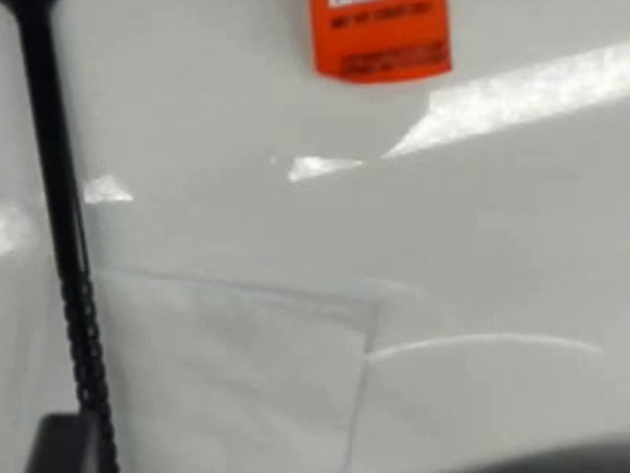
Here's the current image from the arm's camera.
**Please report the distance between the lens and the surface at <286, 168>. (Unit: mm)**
276 mm

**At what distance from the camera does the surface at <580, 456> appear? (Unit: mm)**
297 mm

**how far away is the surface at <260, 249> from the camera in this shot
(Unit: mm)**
277 mm

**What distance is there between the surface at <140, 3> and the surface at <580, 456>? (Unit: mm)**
155 mm

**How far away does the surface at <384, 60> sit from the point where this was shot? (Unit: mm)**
267 mm

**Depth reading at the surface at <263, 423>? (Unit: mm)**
284 mm

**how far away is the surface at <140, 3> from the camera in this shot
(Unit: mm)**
265 mm

